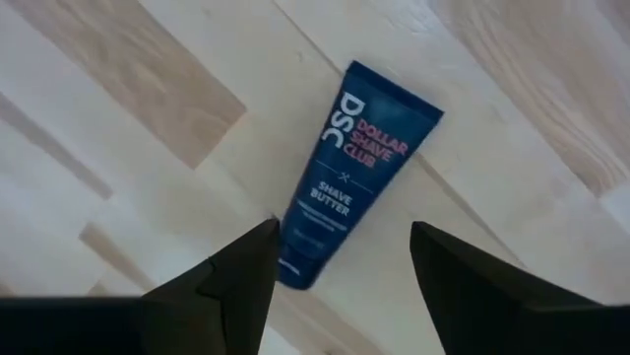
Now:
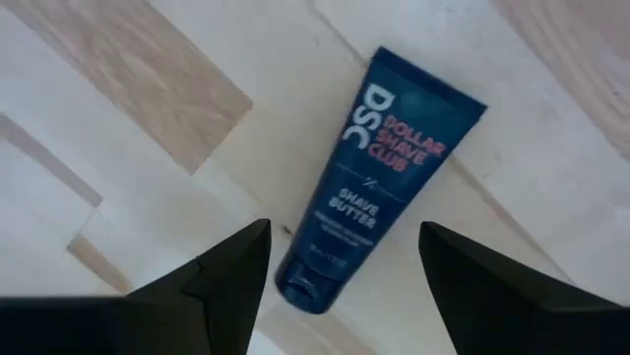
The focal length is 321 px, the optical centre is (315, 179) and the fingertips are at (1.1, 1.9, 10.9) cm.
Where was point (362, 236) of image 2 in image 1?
[338, 222]
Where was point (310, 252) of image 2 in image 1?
[294, 236]
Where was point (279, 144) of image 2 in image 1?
[268, 144]
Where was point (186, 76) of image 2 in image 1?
[186, 82]
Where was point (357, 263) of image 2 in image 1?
[335, 246]
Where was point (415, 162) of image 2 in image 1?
[384, 159]
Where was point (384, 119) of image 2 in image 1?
[357, 123]
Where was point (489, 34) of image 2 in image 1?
[445, 50]
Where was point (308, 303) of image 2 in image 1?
[292, 280]
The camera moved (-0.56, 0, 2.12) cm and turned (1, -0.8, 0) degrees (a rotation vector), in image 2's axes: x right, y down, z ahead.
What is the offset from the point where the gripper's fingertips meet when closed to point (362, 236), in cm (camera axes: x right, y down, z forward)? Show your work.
Same point in image 1: (338, 222)
Lens distortion: small
With the camera's turn undone = (338, 222) rotated by (-1, 0.8, 0) degrees = (343, 228)
Shift in x = 343 − 362 = -19 px
Pixels from centre = 343 − 315 = 28 px
Depth = (focal length × move right − pixels from centre × move ahead) / shift = (321 × (-0.56) − 28 × 2.12) / (-19) = (-179.76 − 59.36) / (-19) = -239.12 / (-19) = 12.6 cm
Right of the camera = (x − centre x) × depth / focal length = (362 − 315) × 12.6 / 321 = 1.8 cm
Down from the camera = (y − centre y) × depth / focal length = (236 − 179) × 12.6 / 321 = 2.2 cm
Offset = (right, down, depth) − fingertips = (1.8, 2.2, 12.6) − (1.1, 1.9, 10.9) = (0.7, 0.3, 1.7) cm
Is that point where the fingertips would close? maybe
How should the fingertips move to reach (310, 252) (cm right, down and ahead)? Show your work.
Same point in image 1: (294, 236)
Lens distortion: small
With the camera's turn undone = (294, 236) rotated by (-1, 0.8, 0) degrees = (298, 242)
Shift in x = 298 − 310 = -12 px
Pixels from centre = 298 − 315 = -17 px
Depth = (focal length × move right − pixels from centre × move ahead) / shift = (321 × (-0.56) − (-17) × 2.12) / (-12) = (-179.76 − (-36.04)) / (-12) = -143.72 / (-12) = 12.0 cm
Right of the camera = (x − centre x) × depth / focal length = (310 − 315) × 12.0 / 321 = -0.2 cm
Down from the camera = (y − centre y) × depth / focal length = (252 − 179) × 12.0 / 321 = 2.7 cm
Offset = (right, down, depth) − fingertips = (-0.2, 2.7, 12.0) − (1.1, 1.9, 10.9) = (-1.3, 0.8, 1.1) cm
Is that point where the fingertips would close? maybe
